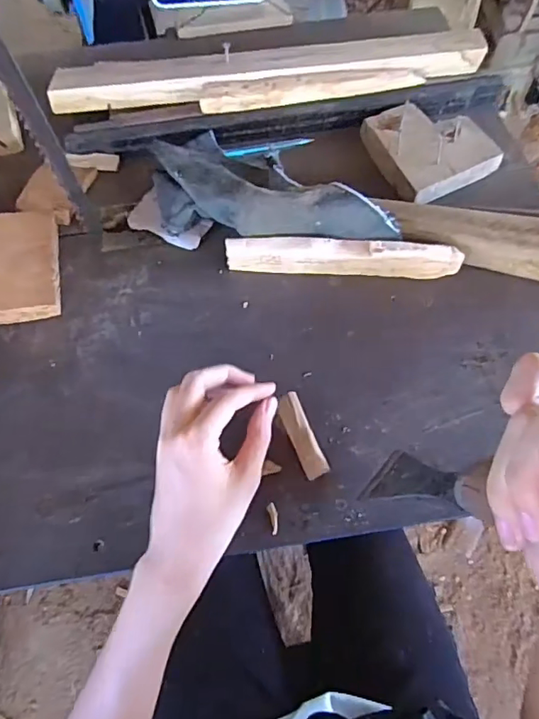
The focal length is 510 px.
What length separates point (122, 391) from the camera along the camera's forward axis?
1.391ft

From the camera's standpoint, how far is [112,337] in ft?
1.466

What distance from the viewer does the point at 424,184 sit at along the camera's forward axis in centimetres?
49.6

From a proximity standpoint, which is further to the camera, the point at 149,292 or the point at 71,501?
the point at 149,292

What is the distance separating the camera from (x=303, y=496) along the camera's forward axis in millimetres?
378

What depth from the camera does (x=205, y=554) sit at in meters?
0.325

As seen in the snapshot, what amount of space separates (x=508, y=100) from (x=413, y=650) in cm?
141.5

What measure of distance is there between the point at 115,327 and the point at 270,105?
295 millimetres

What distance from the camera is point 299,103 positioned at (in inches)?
21.44

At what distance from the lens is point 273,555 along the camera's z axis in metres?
1.064

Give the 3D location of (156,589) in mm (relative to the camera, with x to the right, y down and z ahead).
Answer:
(-72, 146, 320)

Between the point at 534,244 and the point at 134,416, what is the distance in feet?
1.211

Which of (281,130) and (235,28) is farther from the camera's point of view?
(235,28)

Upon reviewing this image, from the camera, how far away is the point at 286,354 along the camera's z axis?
1.430 ft

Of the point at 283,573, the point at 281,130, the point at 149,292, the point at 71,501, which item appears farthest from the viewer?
the point at 283,573

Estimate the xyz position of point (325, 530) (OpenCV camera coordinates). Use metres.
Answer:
(0.041, 0.125, 0.368)

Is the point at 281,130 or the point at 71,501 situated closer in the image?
the point at 71,501

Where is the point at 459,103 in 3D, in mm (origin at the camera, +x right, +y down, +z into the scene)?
(214, -288, 568)

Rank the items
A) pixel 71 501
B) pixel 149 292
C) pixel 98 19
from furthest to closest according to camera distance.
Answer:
pixel 98 19 > pixel 149 292 > pixel 71 501

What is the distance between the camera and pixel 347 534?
0.367 meters

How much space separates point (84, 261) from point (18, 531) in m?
0.249

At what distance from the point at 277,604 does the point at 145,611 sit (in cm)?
78.2

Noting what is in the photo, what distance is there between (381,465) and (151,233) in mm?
313
